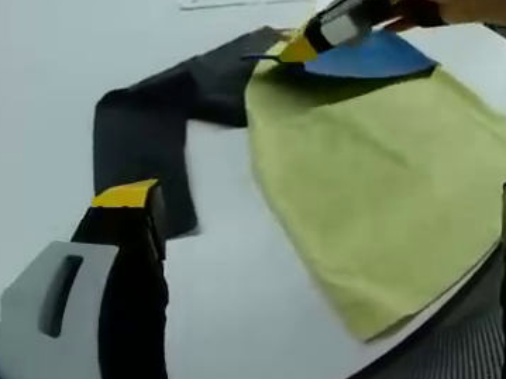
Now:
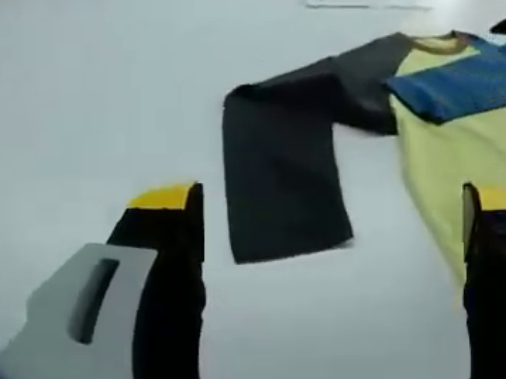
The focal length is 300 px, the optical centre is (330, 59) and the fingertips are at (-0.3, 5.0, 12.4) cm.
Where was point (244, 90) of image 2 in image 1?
[113, 95]
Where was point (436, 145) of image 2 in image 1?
[289, 134]
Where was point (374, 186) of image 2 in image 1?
[223, 177]
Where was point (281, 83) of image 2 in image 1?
[145, 85]
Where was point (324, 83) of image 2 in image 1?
[181, 82]
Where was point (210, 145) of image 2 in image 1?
[82, 151]
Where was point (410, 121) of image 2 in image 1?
[261, 112]
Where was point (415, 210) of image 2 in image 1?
[261, 198]
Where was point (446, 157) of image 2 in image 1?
[300, 144]
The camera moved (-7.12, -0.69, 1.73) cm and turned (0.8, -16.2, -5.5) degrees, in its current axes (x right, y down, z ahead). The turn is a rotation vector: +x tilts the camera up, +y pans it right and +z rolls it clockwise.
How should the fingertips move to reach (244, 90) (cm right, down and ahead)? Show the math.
Match in image 1: (113, 95)
Lens distortion: too large to triangulate
Estimated depth ~ 30.6 cm
Right of the camera ~ -9.1 cm
Down from the camera ~ 3.3 cm
From the fingertips = (right, down, depth) - fingertips = (-9.1, 3.3, 30.6) - (-0.3, 5.0, 12.4) = (-8.8, -1.7, 18.2) cm
Between the fingers? no
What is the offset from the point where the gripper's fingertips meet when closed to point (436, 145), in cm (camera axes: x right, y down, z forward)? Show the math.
Match in image 1: (289, 134)
Lens distortion: too large to triangulate
Estimated depth ~ 27.6 cm
Right of the camera ~ 10.5 cm
Down from the camera ~ 8.6 cm
From the fingertips = (right, down, depth) - fingertips = (10.5, 8.6, 27.6) - (-0.3, 5.0, 12.4) = (10.8, 3.6, 15.2) cm
Between the fingers? no
